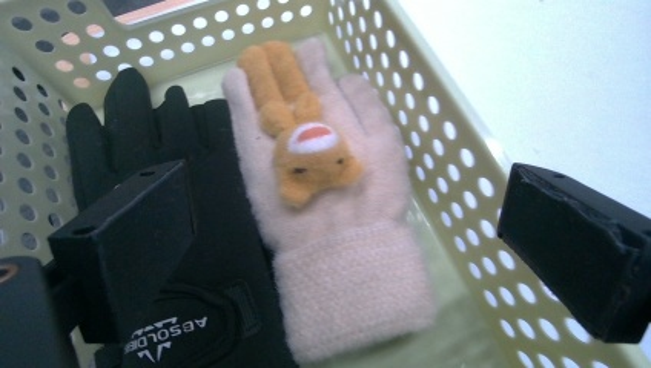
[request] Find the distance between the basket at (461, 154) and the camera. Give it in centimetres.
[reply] Estimated at 15.0cm.
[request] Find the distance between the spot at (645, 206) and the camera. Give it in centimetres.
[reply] Estimated at 20.9cm.
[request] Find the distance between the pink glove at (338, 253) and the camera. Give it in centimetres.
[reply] Estimated at 15.4cm.
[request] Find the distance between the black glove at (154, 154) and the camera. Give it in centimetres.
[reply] Estimated at 19.0cm.
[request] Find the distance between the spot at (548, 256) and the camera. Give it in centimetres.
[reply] Estimated at 7.6cm.
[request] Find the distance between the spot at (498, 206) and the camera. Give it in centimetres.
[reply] Estimated at 13.8cm.
